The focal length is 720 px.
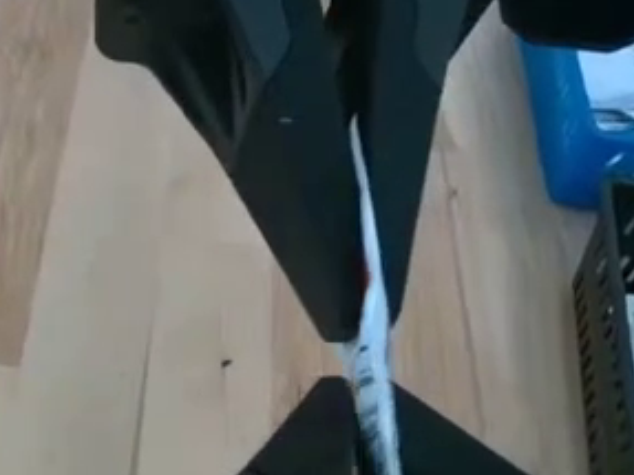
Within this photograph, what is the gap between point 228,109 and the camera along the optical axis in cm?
10.6

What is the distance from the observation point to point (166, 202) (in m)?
0.28

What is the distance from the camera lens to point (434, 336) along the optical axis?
0.27 metres

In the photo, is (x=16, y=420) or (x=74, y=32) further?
(x=74, y=32)

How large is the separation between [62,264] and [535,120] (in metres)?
0.22

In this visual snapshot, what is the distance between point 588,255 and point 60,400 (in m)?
0.19

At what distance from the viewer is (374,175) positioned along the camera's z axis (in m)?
0.11

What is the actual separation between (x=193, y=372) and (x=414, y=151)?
6.24 inches

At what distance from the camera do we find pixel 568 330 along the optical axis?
28.0 cm

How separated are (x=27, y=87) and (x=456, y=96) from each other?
0.19 m

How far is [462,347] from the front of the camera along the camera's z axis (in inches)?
10.60

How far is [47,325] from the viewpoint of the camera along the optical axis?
247 millimetres

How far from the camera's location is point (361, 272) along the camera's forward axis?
10.7 centimetres

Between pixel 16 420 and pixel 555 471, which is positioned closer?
pixel 16 420

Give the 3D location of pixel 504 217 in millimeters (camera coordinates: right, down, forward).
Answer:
(80, -8, 308)

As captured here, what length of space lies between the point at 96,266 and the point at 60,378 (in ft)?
0.15

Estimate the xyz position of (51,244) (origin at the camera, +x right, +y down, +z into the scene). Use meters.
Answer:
(-0.100, 0.003, 0.266)

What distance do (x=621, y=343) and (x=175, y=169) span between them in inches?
7.07

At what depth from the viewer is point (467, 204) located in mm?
309

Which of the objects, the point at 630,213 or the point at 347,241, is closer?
the point at 347,241

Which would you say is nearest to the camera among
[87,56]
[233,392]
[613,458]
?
[613,458]

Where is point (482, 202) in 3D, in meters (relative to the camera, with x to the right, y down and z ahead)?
(0.071, -0.015, 0.311)

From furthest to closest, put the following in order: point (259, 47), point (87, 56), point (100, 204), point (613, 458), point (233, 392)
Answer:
point (87, 56), point (100, 204), point (233, 392), point (613, 458), point (259, 47)
